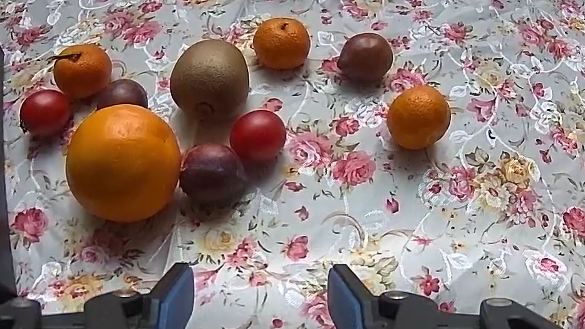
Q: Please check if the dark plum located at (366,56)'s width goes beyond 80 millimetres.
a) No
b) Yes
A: a) No
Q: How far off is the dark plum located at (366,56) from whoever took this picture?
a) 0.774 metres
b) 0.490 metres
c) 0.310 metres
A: c) 0.310 metres
